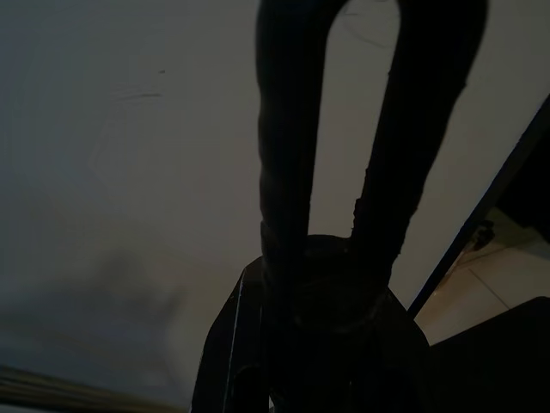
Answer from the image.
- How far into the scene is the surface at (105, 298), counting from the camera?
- Roughly 27.1 centimeters
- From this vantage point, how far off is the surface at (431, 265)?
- Roughly 46.6 centimeters
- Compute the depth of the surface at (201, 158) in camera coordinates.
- Roughly 23.5 centimeters
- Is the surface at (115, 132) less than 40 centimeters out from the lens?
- Yes
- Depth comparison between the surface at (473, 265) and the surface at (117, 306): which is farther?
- The surface at (473, 265)
